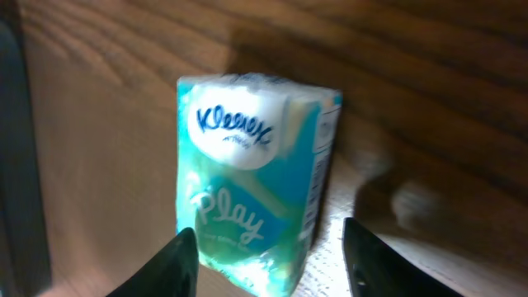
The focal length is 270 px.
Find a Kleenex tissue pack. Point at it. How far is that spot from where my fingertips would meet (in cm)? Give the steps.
Where the fingertips would meet: at (261, 245), depth ≈ 9.5 cm
Kleenex tissue pack: at (257, 119), depth ≈ 7.8 cm
Ahead = object depth − fingertip depth = 7.8 − 9.5 = -1.7 cm
Right of the fingertips ≈ -0.1 cm
Down from the fingertips ≈ -4.3 cm
Straight-line distance = √(ahead² + right² + down²) = √((-1.7)² + (-0.1)² + (-4.3)²) = 4.6 cm
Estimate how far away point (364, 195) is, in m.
0.10
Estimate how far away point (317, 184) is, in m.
0.09
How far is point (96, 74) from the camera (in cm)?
17.0
